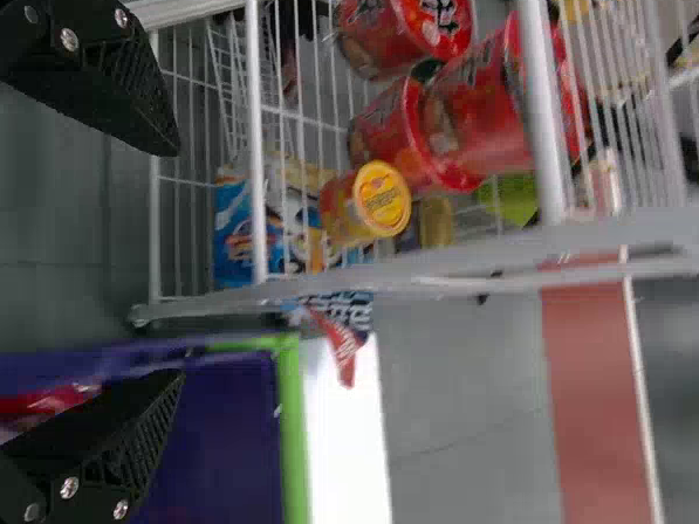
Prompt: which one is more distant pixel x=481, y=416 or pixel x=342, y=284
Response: pixel x=481, y=416

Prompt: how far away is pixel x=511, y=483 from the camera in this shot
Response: 133 centimeters

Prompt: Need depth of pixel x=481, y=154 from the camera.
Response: 40 centimeters

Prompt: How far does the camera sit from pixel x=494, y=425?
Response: 131 centimeters

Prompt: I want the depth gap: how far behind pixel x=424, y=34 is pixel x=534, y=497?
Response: 94 centimeters

